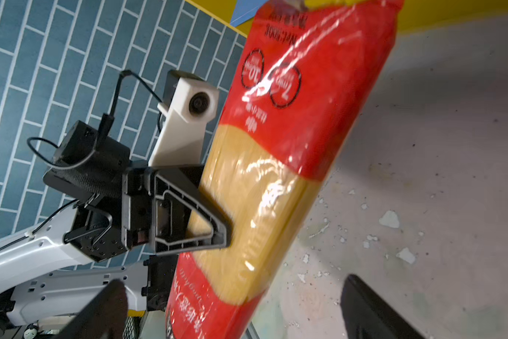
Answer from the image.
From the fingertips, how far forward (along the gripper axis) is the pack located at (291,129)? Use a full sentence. The approach depth from the fingertips to the pack located at (291,129) is about 1.8 in.
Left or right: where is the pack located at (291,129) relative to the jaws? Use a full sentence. In this image, the pack located at (291,129) sits on the gripper's right.
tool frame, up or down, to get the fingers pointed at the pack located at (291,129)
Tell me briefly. Move up.
